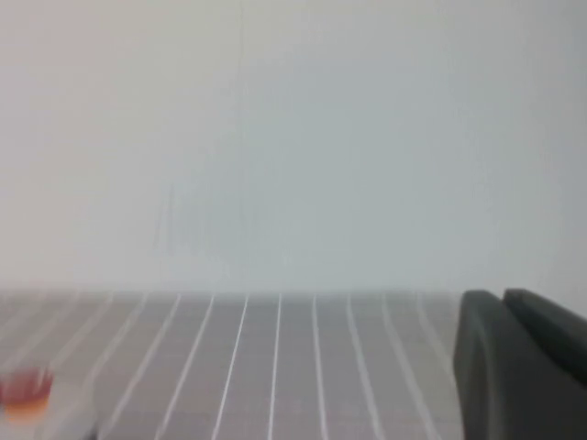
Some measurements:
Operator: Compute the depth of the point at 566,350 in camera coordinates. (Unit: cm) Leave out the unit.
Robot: 7.5
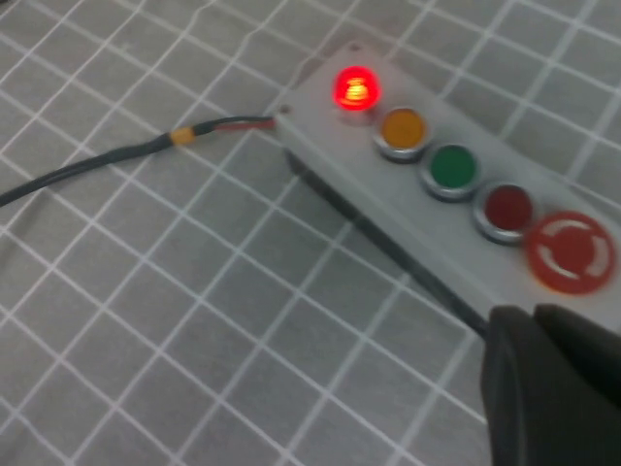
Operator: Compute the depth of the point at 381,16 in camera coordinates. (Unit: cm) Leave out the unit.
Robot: 43.6
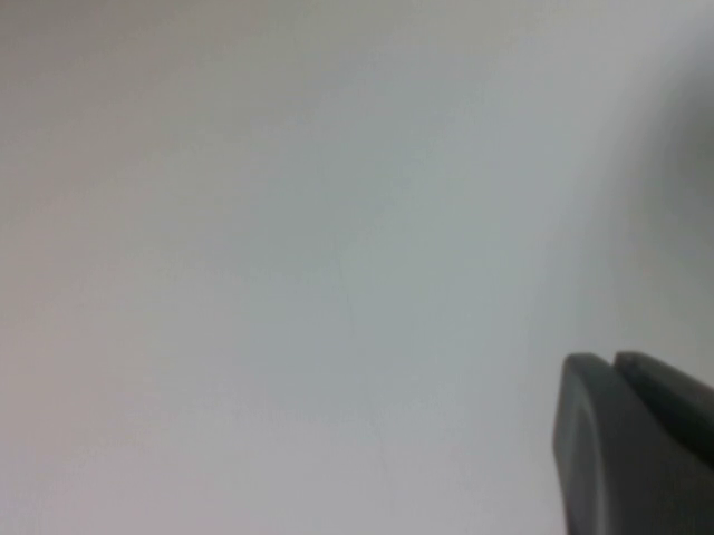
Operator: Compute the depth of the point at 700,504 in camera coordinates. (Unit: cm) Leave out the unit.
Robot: 4.6
